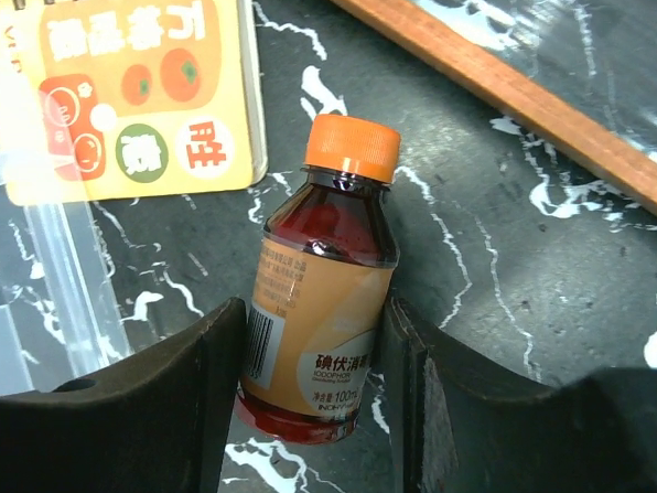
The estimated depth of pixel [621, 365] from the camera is 15.2 centimetres.
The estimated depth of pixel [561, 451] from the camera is 4.2 centimetres.
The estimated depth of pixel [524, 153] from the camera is 15.1 centimetres.
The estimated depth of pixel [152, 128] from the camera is 16.2 centimetres.
